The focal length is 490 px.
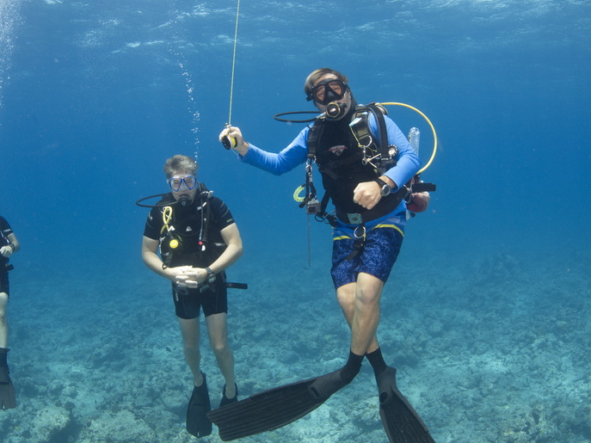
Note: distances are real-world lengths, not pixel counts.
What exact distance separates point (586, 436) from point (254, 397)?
28.2 ft

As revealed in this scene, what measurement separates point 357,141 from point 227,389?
147 inches

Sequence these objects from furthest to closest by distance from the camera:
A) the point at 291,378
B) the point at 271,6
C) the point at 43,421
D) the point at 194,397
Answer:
the point at 271,6
the point at 291,378
the point at 43,421
the point at 194,397

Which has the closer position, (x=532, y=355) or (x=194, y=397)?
(x=194, y=397)

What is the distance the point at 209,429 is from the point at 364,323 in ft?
10.5

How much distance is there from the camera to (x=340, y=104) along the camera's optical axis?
174 inches

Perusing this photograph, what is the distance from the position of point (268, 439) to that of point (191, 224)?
652 cm

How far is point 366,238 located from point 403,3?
2286cm

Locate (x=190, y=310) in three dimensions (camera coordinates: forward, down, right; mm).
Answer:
(6001, 1080, -1289)

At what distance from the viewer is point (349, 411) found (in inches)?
440

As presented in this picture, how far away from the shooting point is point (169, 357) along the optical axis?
13.7m

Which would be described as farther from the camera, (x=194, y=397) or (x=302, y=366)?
(x=302, y=366)

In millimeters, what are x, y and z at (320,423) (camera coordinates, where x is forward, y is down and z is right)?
(11040, 4446, 539)

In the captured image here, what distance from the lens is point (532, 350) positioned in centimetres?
1385

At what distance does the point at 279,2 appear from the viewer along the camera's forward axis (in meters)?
23.3

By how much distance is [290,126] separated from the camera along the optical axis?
224 ft

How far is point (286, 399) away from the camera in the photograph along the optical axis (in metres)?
4.57

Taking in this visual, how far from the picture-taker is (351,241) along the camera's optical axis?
486 cm

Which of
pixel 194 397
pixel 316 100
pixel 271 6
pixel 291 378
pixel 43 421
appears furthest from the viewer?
pixel 271 6

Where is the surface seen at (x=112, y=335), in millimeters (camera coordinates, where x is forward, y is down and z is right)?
(15467, 3587, -5813)

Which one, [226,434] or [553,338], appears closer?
[226,434]

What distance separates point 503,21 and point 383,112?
26878 millimetres

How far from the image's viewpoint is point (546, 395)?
11681 millimetres
